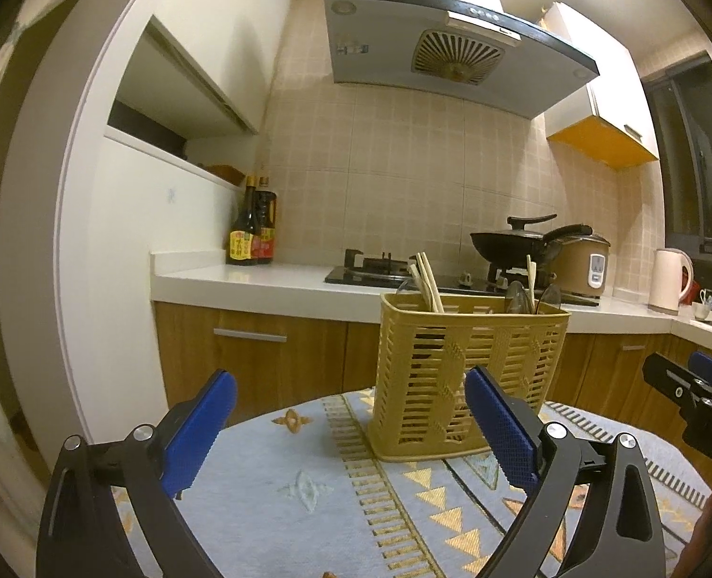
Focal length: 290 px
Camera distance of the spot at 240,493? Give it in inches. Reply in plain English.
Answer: The distance between the camera and the spot at 240,493 comes out to 6.9 inches.
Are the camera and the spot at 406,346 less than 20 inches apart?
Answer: yes
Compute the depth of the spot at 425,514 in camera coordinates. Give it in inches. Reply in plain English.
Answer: Seen from the camera, the spot at 425,514 lies at a depth of 6.7 inches.
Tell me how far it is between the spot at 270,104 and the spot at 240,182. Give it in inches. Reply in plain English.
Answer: Taking depth into account, the spot at 270,104 and the spot at 240,182 are 15.2 inches apart.
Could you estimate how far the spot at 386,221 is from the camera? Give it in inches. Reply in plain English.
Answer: Measured from the camera, the spot at 386,221 is 41.1 inches away.
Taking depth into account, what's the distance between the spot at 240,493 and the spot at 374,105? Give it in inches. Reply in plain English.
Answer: The distance from the spot at 240,493 to the spot at 374,105 is 47.4 inches.
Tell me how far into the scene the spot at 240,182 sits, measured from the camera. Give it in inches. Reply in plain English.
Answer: The range from the camera to the spot at 240,182 is 35.6 inches.
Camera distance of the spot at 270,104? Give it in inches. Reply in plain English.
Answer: The spot at 270,104 has a depth from the camera of 38.2 inches.
